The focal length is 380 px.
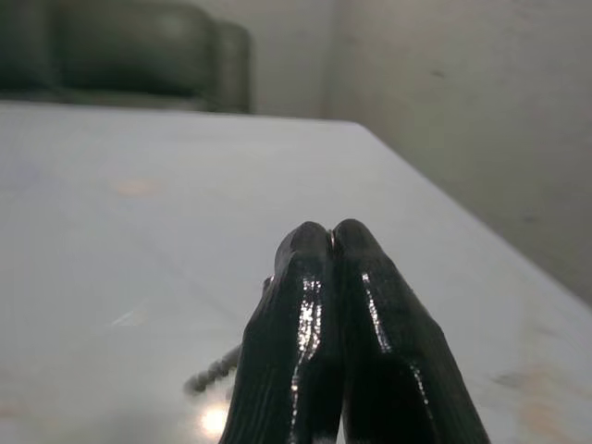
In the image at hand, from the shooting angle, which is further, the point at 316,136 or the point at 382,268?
the point at 316,136

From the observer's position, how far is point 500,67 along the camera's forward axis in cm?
77.1

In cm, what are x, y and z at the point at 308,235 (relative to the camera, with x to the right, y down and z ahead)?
(0.3, 0.4, 9.0)

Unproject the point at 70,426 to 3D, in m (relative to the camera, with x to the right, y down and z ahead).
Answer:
(-0.103, 0.094, 0.172)

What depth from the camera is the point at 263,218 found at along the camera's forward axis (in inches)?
14.95

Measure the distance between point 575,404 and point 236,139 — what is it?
2.339 ft

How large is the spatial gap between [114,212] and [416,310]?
35.9 cm

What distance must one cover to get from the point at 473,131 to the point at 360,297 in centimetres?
83.8

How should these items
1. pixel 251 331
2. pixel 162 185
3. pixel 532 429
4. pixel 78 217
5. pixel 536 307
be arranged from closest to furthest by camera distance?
pixel 251 331, pixel 532 429, pixel 536 307, pixel 78 217, pixel 162 185

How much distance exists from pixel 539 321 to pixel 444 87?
2.358 feet

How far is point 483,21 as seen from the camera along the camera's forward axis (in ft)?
2.582

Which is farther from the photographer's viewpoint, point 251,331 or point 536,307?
point 536,307

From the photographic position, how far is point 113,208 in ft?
1.217

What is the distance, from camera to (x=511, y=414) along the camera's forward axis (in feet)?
0.643

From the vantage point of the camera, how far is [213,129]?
0.854 m

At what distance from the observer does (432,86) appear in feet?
2.953

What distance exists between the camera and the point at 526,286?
31.4 cm

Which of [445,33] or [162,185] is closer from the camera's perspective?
[162,185]

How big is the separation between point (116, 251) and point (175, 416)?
0.545 ft

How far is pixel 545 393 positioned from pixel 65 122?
0.982 meters

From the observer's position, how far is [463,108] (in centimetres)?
81.1

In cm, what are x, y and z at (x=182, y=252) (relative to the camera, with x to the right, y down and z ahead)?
(-9.3, 2.7, 31.1)

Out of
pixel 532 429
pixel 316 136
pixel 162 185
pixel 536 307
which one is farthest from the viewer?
pixel 316 136
